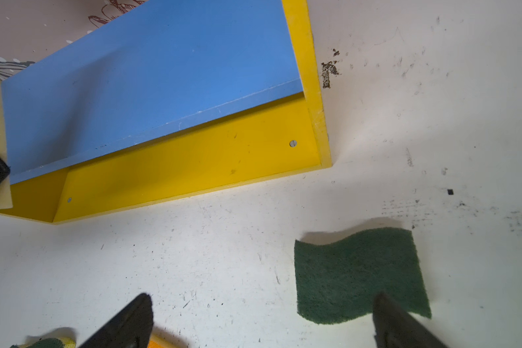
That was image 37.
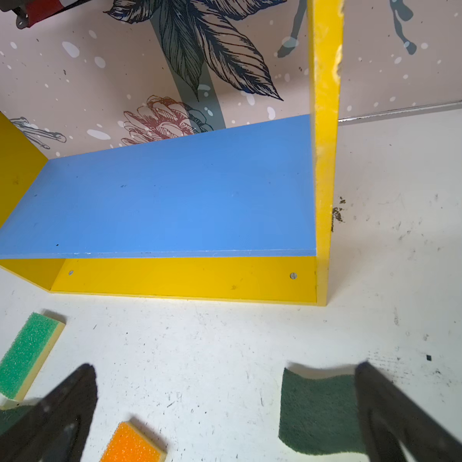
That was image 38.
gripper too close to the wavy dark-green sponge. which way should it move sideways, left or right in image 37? left
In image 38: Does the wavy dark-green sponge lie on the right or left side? right
